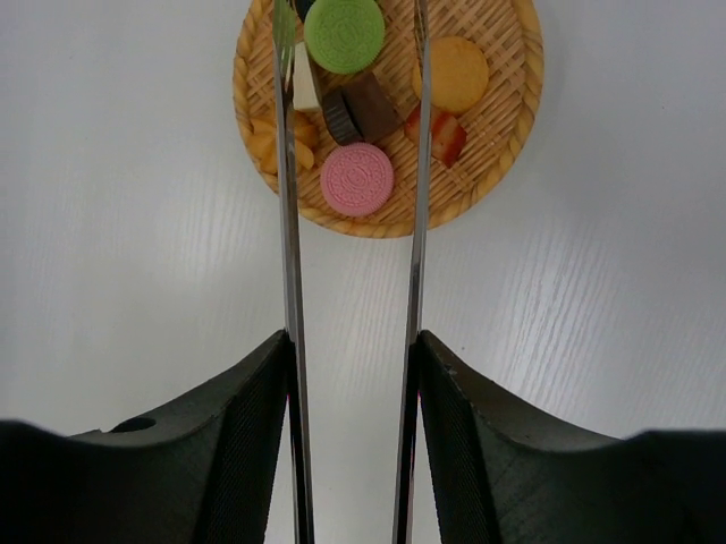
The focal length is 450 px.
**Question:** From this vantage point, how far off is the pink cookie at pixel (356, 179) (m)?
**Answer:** It's 0.262 m away.

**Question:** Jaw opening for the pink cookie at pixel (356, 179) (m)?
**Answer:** About 0.044 m.

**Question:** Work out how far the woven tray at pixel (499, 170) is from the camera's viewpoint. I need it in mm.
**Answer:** Its depth is about 244 mm.

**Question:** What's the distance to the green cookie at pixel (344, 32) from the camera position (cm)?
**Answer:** Its depth is about 23.9 cm.

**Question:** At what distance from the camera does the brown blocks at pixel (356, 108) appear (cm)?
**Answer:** Roughly 25.0 cm.

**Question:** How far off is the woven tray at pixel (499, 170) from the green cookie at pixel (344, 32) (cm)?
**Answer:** Roughly 11.3 cm.

